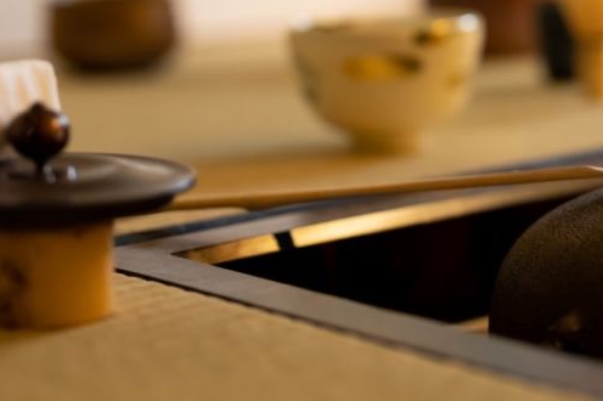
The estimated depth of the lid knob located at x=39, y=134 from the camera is 1032 mm.
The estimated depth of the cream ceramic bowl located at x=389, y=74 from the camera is 1638 mm.
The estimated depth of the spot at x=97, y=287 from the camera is 1087 mm.
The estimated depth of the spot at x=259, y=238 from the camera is 1278 mm.
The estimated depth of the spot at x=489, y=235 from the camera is 1406 mm.
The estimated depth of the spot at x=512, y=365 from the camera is 1000 mm.
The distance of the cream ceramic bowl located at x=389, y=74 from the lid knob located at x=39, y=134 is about 619 mm.
